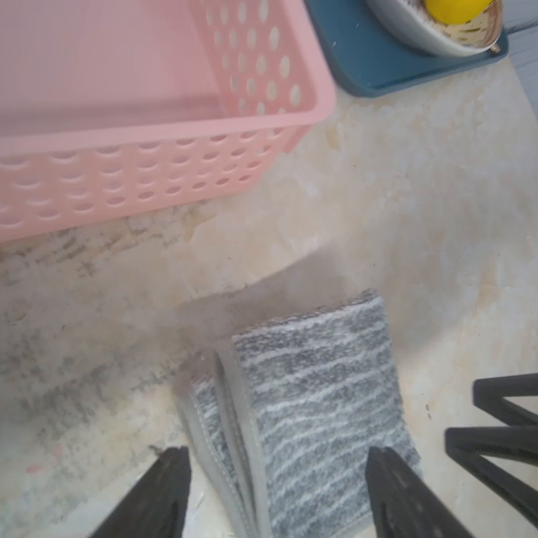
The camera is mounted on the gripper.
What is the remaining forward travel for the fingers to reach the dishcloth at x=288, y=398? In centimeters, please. 5.1 centimeters
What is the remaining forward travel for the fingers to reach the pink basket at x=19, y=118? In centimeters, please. 11.5 centimeters
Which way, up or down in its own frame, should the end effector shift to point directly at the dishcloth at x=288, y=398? down
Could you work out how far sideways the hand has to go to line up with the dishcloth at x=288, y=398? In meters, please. right: 0.012 meters
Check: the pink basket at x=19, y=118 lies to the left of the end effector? yes
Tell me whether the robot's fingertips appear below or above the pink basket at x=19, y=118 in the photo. below
